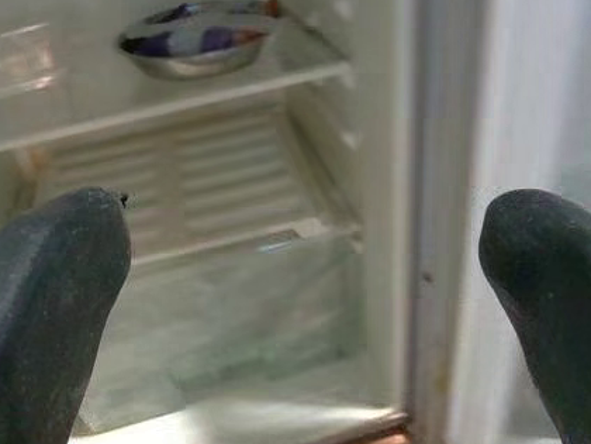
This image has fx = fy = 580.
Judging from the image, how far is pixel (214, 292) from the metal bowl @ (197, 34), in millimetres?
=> approx. 271 millimetres
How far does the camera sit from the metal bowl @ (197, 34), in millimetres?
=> approx. 525 millimetres
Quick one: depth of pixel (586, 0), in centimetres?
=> approx. 26.3 centimetres
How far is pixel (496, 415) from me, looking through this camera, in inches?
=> approx. 19.0 inches
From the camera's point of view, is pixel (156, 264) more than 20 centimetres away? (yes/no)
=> yes
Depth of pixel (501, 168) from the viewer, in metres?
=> approx. 0.357 metres
